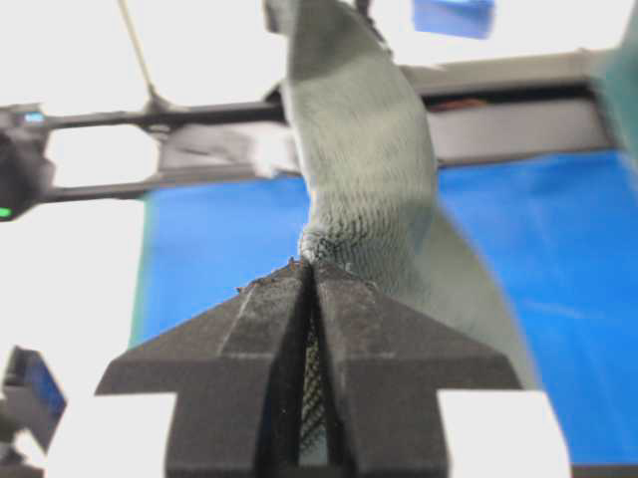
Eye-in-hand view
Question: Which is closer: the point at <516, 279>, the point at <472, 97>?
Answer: The point at <516, 279>.

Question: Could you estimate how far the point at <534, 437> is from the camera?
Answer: About 7.7 centimeters.

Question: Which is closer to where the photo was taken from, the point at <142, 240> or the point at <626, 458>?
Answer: The point at <626, 458>.

